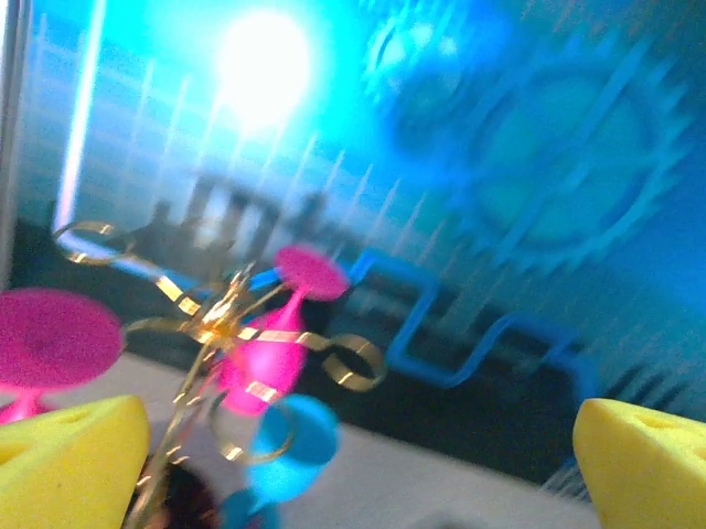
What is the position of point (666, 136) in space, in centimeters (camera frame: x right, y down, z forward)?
(36.7, -15.0, 49.7)

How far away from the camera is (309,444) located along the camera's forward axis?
0.424 metres

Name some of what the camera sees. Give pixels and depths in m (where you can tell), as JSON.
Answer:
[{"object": "blue cup", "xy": [289, 442], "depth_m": 0.416}, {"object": "gold wire stand", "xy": [222, 320]}]

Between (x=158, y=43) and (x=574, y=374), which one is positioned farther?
(x=574, y=374)

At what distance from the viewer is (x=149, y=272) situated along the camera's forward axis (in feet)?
1.864

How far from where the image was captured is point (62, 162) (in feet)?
1.645

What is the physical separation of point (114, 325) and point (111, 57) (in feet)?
1.167

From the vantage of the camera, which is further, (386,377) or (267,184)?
(386,377)

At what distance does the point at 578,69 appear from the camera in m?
0.465

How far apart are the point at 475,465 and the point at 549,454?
0.126 meters

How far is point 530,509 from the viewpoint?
0.708 metres

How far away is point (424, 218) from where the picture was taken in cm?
54.0

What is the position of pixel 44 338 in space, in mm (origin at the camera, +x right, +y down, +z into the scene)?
(-152, 37, 209)

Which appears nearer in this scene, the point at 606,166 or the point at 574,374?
the point at 606,166

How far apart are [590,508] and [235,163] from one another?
2.790ft

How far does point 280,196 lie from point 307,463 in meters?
0.300

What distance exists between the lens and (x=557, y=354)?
0.633m

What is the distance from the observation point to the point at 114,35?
443mm
